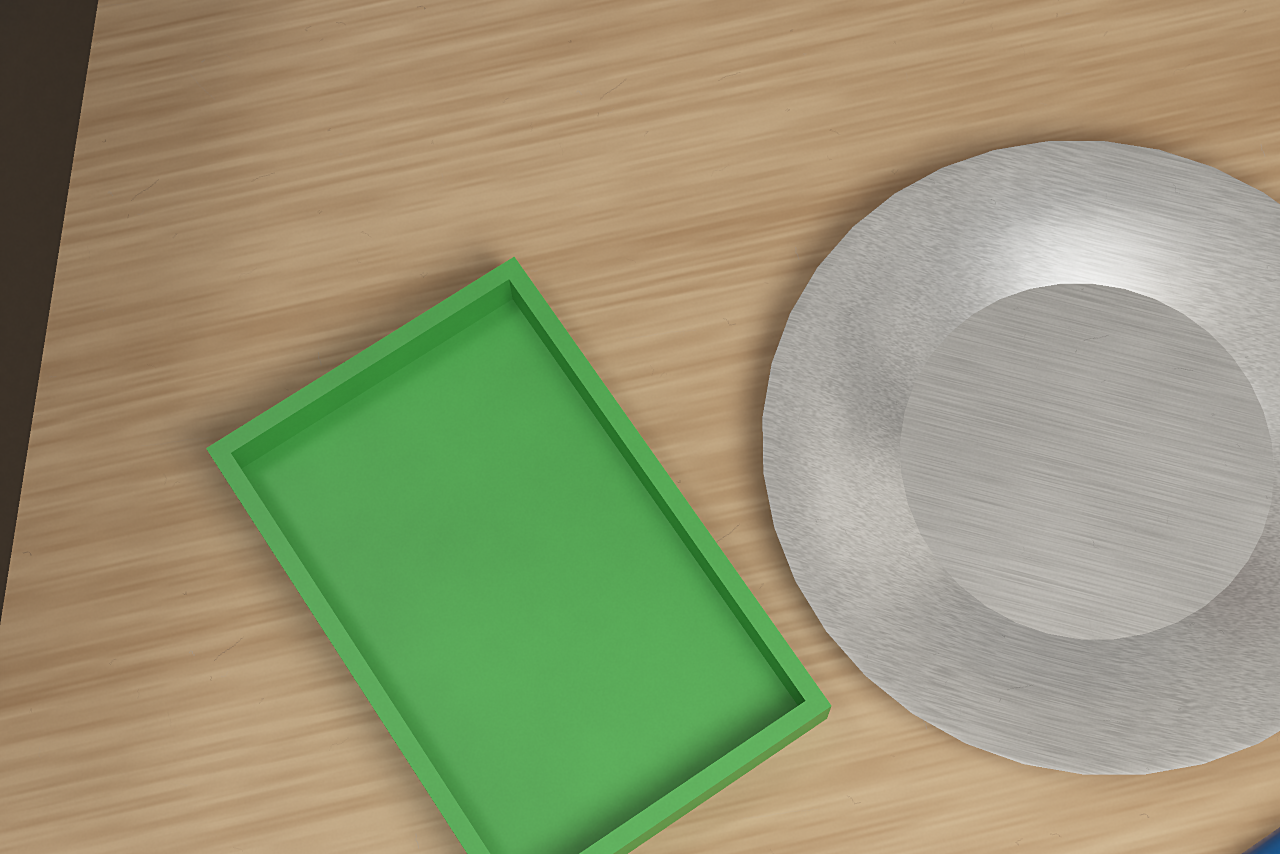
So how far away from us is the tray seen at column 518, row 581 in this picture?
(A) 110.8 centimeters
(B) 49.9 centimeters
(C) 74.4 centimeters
(C) 74.4 centimeters
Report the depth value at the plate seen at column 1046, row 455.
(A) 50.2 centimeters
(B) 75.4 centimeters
(B) 75.4 centimeters
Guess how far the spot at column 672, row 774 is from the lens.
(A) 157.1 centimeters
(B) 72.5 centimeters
(B) 72.5 centimeters
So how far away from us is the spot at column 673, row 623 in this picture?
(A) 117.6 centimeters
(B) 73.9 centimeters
(B) 73.9 centimeters
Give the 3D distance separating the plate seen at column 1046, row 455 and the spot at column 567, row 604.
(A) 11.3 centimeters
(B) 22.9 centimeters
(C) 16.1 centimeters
(C) 16.1 centimeters
